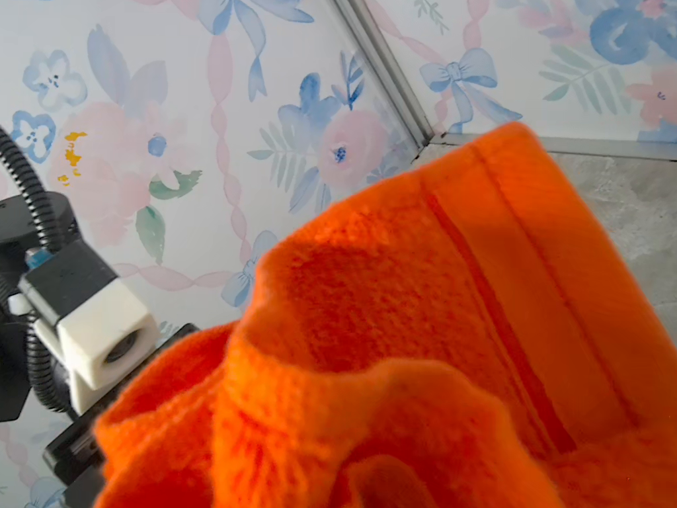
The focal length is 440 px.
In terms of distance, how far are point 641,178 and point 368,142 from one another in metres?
0.42

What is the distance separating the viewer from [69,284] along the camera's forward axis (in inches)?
6.10

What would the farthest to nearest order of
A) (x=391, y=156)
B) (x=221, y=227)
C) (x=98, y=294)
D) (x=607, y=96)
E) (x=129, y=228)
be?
(x=391, y=156)
(x=221, y=227)
(x=129, y=228)
(x=607, y=96)
(x=98, y=294)

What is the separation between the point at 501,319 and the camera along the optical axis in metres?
0.11

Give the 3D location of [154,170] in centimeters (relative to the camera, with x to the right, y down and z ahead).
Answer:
(-28.3, -11.7, 65.6)

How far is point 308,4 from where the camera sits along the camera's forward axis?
740 mm

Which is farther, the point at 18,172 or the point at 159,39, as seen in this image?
the point at 159,39

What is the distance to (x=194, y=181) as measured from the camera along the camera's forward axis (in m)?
0.69

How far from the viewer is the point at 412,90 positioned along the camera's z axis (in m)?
0.83

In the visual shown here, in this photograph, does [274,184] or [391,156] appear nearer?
[274,184]

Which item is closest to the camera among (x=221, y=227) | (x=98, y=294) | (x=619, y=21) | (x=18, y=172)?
(x=98, y=294)

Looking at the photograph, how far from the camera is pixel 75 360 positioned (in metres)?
0.15

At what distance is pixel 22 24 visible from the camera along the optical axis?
0.53 m

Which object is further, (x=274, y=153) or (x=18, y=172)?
(x=274, y=153)

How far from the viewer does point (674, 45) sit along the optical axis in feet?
1.68

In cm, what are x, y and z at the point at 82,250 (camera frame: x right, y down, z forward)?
(-10.2, -0.2, 16.4)

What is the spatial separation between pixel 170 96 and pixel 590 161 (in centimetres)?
56.2

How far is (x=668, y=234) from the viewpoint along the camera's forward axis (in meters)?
0.49

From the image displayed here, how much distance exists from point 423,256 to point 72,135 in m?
0.63

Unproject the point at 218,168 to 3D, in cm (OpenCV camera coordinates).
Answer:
(-19.8, -12.7, 71.2)

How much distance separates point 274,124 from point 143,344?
0.62 metres

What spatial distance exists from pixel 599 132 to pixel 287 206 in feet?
1.46

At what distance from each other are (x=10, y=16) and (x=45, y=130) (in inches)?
4.97
